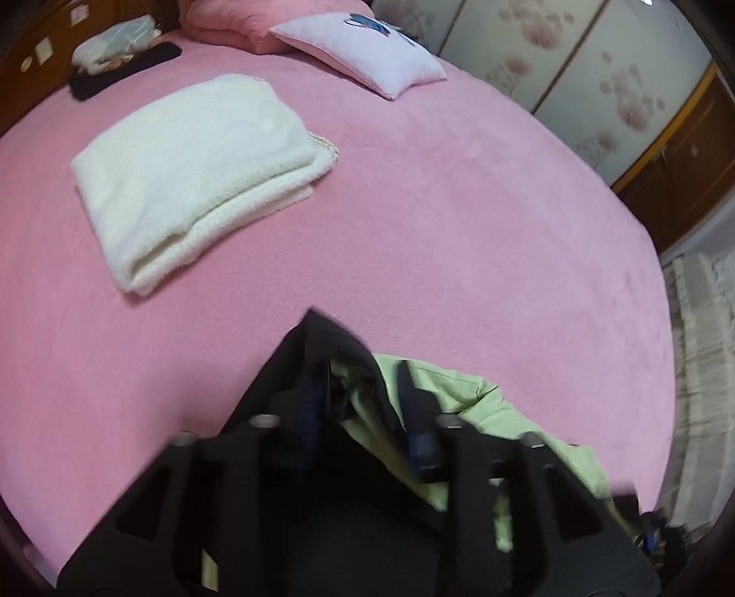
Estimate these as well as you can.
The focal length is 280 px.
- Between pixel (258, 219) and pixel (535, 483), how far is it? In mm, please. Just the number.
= 335
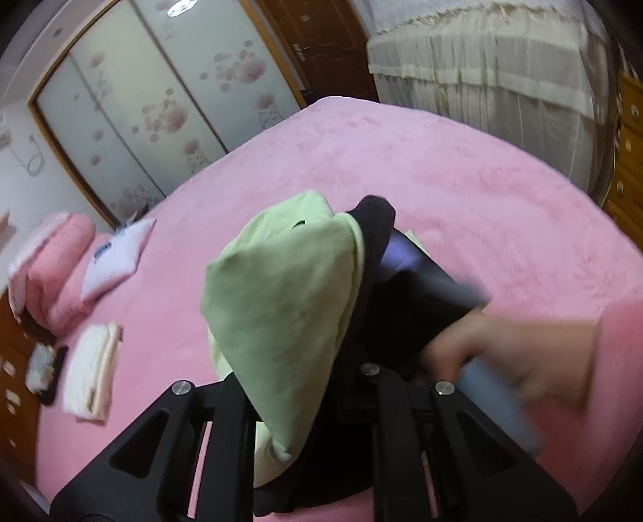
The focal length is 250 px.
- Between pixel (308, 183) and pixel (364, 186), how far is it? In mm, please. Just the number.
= 159
